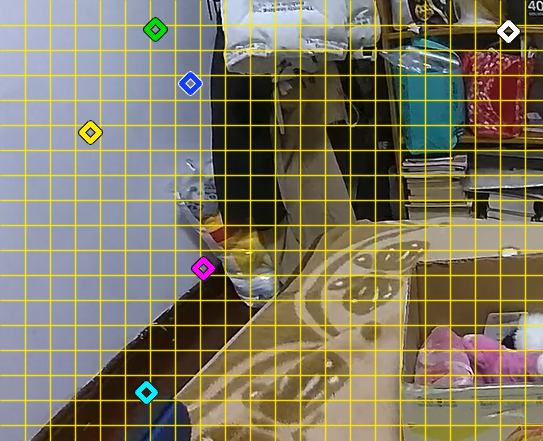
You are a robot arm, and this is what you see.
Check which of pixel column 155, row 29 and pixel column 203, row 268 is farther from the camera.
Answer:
pixel column 203, row 268
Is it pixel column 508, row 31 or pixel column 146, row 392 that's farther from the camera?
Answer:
pixel column 146, row 392
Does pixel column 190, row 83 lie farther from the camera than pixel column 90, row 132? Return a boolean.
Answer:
true
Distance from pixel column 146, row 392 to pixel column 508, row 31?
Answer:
145.5 cm
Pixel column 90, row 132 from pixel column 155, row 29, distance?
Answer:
38.5 cm
